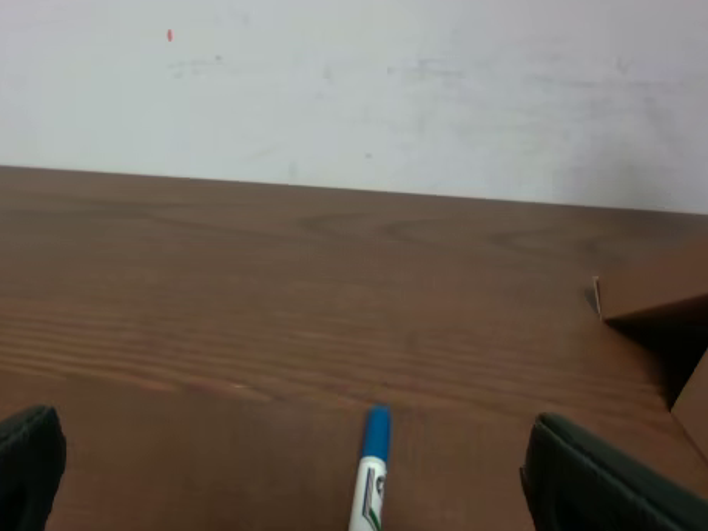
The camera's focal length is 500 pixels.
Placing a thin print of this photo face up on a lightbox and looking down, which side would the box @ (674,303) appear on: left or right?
Right

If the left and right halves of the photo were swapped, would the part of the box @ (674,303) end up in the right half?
No

